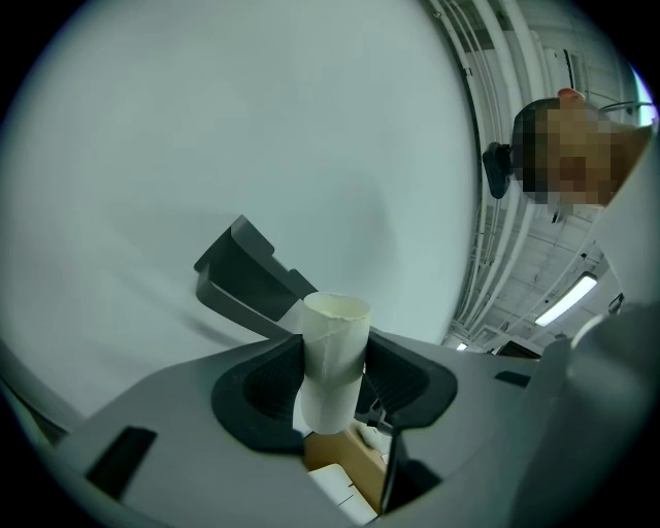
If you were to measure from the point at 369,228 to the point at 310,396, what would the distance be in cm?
30.8

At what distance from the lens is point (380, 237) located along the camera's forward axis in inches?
14.05

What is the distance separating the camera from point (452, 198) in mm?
585

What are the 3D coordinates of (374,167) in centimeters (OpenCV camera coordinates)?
(8.8, -19.2, 28.0)

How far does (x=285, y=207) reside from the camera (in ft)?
0.706

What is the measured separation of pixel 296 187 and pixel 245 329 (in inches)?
9.84

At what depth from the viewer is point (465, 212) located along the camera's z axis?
2.776 feet

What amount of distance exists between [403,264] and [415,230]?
4.46 inches

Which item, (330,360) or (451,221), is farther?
(451,221)

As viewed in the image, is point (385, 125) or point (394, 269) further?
point (394, 269)

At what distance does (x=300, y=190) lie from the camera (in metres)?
0.219

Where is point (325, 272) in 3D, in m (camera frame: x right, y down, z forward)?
(-0.012, 0.020, 0.299)

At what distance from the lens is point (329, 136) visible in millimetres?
210

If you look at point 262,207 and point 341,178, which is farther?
point 341,178

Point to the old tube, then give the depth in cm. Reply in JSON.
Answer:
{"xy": [332, 345], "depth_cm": 7.7}

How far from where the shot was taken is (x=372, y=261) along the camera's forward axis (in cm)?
37.0

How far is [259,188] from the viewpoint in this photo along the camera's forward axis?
18.6cm

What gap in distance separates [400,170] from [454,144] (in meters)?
0.493
